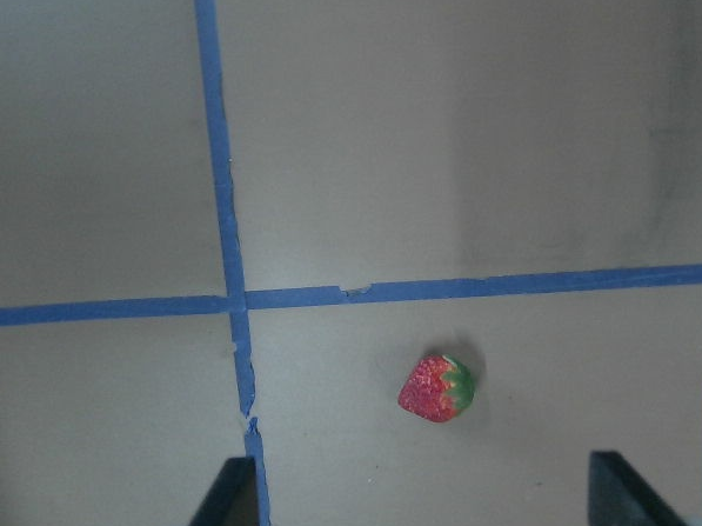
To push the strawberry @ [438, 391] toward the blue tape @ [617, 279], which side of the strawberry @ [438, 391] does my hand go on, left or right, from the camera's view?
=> left
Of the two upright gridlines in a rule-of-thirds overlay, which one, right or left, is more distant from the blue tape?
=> left
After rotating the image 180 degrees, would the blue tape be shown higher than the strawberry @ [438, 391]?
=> no
